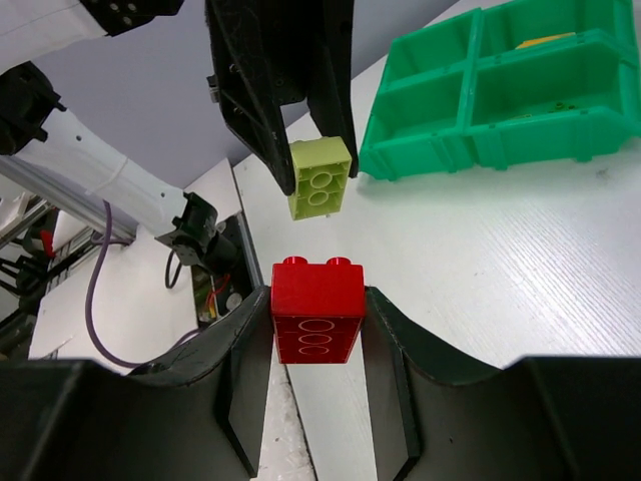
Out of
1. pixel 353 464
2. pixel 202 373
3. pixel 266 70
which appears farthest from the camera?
pixel 353 464

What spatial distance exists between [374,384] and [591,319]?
35.5 cm

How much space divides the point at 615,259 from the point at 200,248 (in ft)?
1.66

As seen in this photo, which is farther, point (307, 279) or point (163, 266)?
point (163, 266)

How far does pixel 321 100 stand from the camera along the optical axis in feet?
0.80

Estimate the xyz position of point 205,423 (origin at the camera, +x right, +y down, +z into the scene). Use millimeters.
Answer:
(-18, 30, 64)

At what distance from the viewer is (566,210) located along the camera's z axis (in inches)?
17.18

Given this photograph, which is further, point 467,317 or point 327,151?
point 467,317

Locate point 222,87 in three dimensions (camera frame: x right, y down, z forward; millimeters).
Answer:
(-57, -91, 236)

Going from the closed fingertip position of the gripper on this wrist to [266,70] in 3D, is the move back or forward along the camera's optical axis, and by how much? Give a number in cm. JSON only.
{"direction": "forward", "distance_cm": 5.6}

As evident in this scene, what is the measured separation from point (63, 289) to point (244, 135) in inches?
36.26

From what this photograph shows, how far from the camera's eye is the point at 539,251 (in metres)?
0.43

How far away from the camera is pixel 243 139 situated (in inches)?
9.71

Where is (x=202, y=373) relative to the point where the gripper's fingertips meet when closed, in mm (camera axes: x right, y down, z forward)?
(-20, 2, -81)

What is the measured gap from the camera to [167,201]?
536mm

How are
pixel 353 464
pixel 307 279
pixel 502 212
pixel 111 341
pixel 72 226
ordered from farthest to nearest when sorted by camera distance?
pixel 72 226 > pixel 111 341 > pixel 502 212 > pixel 353 464 > pixel 307 279

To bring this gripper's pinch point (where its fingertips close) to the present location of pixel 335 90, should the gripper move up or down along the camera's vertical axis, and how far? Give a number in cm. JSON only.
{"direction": "up", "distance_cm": 10.4}

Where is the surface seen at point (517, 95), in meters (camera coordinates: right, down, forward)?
(0.267, -0.191, 0.522)

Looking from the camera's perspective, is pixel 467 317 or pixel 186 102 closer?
pixel 467 317

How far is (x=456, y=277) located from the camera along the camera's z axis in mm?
462

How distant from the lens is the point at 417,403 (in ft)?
0.21

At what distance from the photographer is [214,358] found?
8.0cm

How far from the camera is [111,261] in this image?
897mm

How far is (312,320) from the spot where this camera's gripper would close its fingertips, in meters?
0.02

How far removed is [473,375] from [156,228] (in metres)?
0.54

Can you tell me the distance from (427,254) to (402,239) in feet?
0.14

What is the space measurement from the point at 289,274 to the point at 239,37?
0.13m
